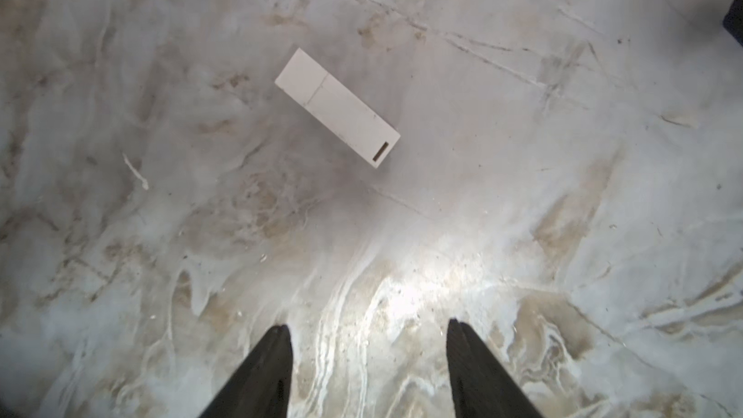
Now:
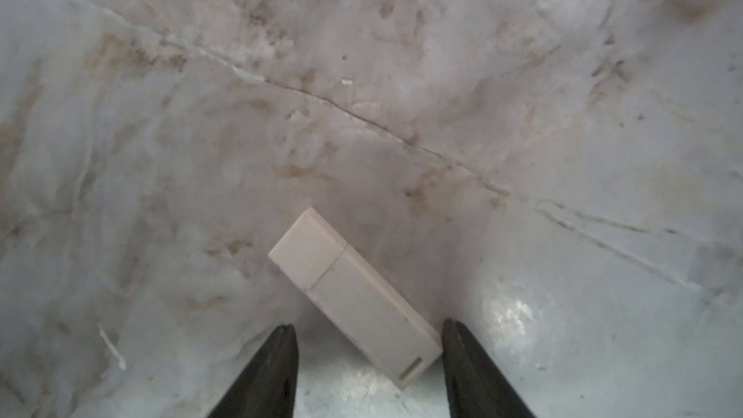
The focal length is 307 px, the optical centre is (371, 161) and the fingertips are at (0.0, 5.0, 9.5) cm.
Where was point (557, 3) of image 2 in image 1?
out of view
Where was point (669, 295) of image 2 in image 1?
[527, 91]
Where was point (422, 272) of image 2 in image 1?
[373, 88]
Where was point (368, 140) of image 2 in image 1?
out of view
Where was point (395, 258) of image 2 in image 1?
[354, 80]
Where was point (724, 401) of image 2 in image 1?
[562, 158]
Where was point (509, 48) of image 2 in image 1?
out of view
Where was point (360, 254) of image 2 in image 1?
[334, 77]
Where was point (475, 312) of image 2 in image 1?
[410, 113]
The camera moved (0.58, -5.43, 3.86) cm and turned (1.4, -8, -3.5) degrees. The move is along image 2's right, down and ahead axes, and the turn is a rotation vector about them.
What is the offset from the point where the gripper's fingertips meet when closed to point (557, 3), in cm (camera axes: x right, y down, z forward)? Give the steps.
In image 1: out of view, so can't triangulate
Depth ≈ 8.0 cm
Right of the camera ≈ 4.8 cm
Down from the camera ≈ -3.8 cm
Offset = (right, down, depth) − fingertips = (4.8, -3.8, 8.0) − (0.0, 5.0, 9.5) = (4.8, -8.8, -1.5) cm
Is that point where the fingertips would close? no
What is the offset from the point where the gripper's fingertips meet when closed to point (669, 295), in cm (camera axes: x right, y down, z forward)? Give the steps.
In image 1: (527, 91)
Lens distortion: small
Without the rotation = (527, 91) rotated by (-1.4, 8, 3.5) degrees = (589, 105)
Parallax in y = 105 − 295 = -190 px
Pixels from centre = 105 − 161 = -56 px
Depth = (focal length × move down − pixels from centre × move ahead) ÷ parallax = (307 × (-5.43) − (-56) × 3.86) ÷ (-190) = (-1667.01 − (-216.16)) ÷ (-190) = -1450.85 ÷ (-190) = 7.6 cm
Right of the camera ≈ 7.5 cm
Down from the camera ≈ 3.1 cm
Offset = (right, down, depth) − fingertips = (7.5, 3.1, 7.6) − (0.0, 5.0, 9.5) = (7.5, -1.9, -1.9) cm
Is that point where the fingertips would close? no
